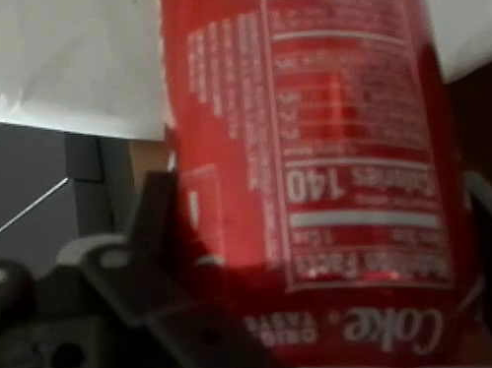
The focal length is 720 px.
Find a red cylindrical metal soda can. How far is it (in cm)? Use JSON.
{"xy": [326, 242], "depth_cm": 12.7}
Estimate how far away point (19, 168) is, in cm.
37.3
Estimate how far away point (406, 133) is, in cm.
13.8
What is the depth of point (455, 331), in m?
0.126
